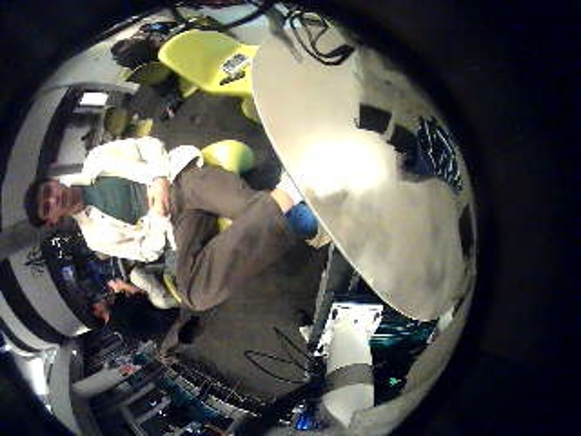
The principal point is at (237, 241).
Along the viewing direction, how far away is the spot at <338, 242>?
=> The spot at <338, 242> appears at a camera distance of 16.9 cm.
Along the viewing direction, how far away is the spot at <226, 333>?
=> The spot at <226, 333> appears at a camera distance of 150.4 cm.
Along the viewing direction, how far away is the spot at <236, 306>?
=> The spot at <236, 306> appears at a camera distance of 133.6 cm.
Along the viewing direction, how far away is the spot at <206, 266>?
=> The spot at <206, 266> appears at a camera distance of 35.7 cm.
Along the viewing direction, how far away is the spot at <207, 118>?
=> The spot at <207, 118> appears at a camera distance of 106.8 cm.
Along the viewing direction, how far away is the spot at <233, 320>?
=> The spot at <233, 320> appears at a camera distance of 140.0 cm.
